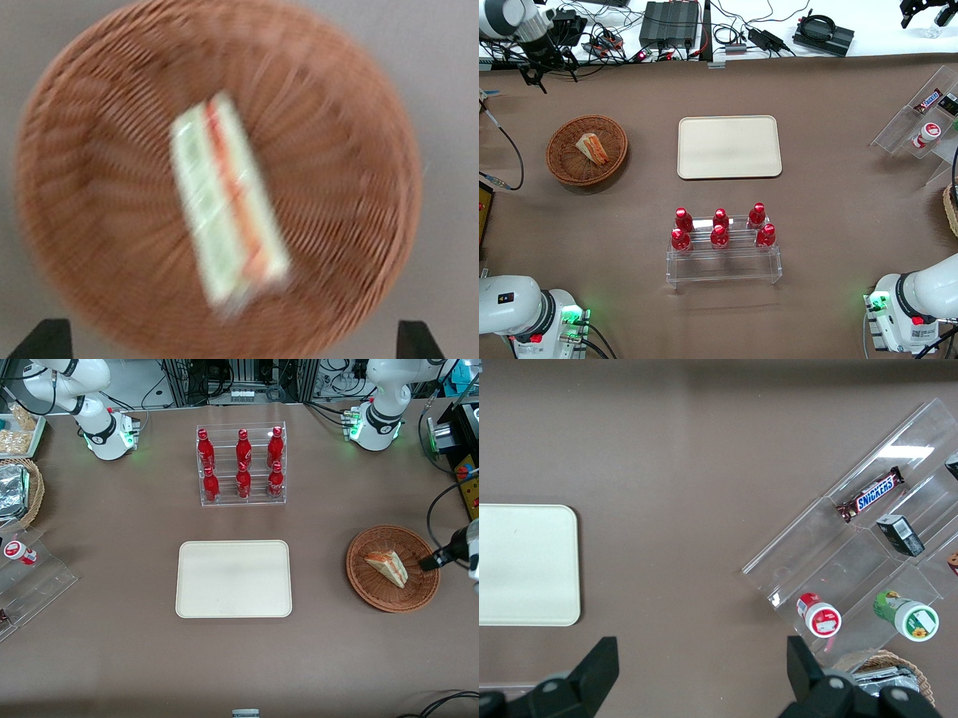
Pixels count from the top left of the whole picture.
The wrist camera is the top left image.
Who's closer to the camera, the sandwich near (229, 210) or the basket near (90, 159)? the sandwich
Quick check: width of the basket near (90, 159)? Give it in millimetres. 289mm
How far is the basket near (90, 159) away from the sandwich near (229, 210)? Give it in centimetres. 15.0cm
